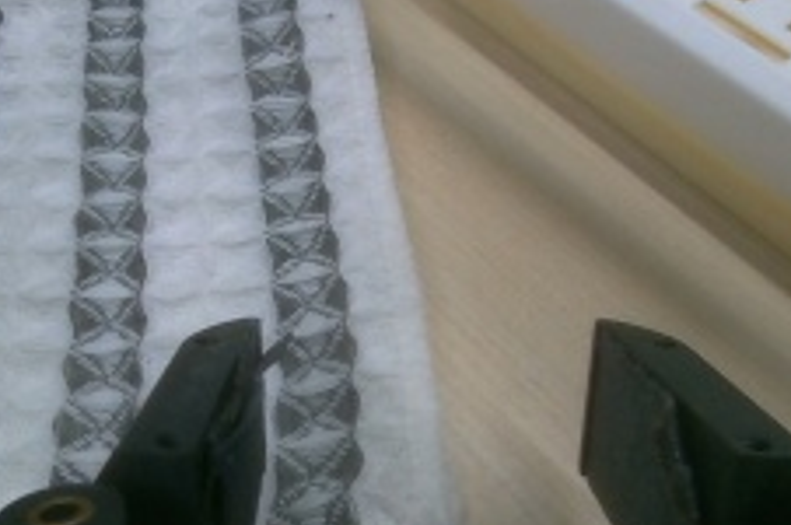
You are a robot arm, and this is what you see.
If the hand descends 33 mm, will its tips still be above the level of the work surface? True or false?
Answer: false
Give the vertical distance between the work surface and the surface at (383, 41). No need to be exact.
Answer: 0 mm
